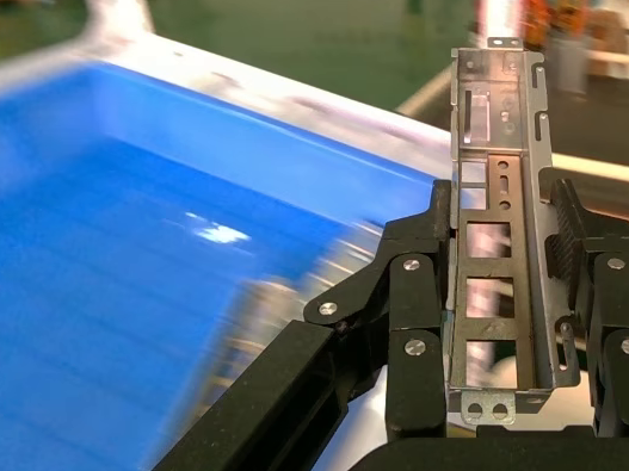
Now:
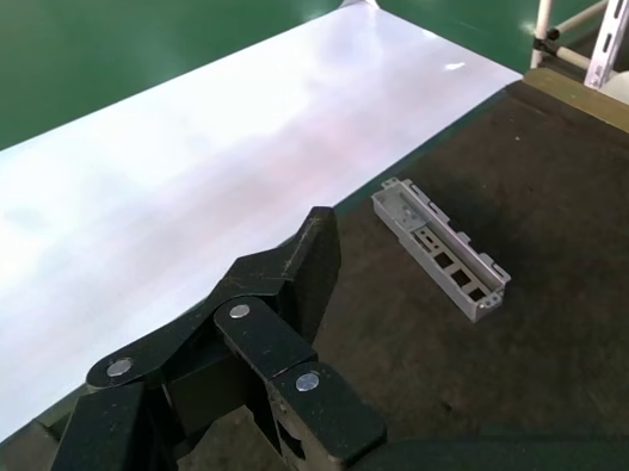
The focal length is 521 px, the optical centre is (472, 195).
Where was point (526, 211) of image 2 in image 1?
out of view
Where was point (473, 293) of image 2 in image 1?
out of view
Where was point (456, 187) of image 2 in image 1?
out of view
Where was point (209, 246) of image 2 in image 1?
out of view
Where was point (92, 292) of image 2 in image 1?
out of view
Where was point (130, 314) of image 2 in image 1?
out of view
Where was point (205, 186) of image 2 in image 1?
out of view
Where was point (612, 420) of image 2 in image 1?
out of view
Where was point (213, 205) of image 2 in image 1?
out of view
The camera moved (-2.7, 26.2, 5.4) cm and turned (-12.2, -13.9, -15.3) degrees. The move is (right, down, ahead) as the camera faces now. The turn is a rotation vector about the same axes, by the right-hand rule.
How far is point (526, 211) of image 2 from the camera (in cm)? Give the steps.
In image 1: out of view, so can't triangulate
Depth ≈ 42.9 cm
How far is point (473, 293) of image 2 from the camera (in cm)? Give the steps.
In image 1: out of view, so can't triangulate
Depth ≈ 36.4 cm
